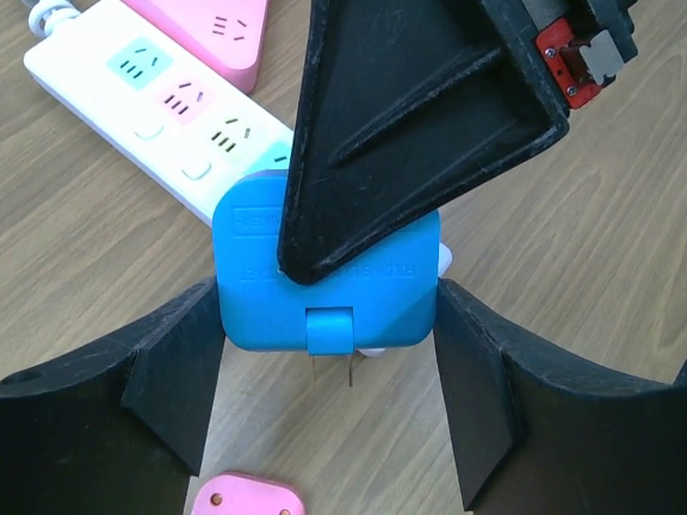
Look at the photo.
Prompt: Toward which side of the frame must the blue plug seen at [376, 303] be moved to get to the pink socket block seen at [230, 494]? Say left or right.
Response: Left

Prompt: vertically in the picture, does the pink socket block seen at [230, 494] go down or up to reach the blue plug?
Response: Up

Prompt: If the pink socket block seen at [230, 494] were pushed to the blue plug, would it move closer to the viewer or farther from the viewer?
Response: Closer

